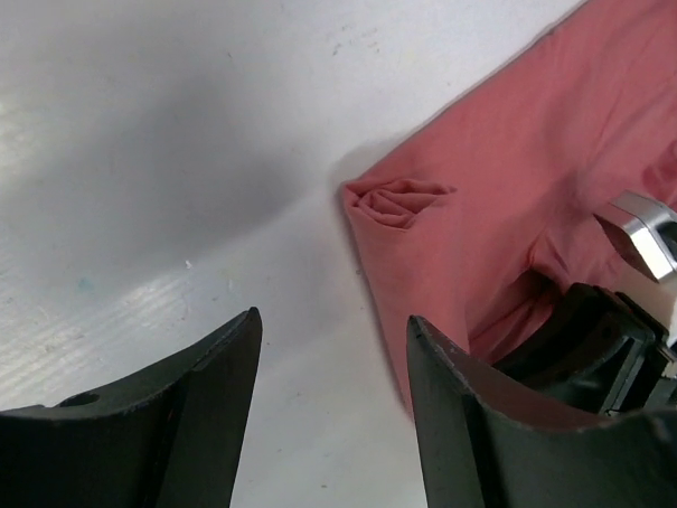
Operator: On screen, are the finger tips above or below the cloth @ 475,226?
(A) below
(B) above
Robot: A
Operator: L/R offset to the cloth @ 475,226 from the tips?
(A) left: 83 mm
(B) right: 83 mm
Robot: B
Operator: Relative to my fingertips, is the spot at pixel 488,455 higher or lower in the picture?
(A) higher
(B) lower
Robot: B
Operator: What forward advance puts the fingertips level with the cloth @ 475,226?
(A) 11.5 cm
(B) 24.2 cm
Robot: A
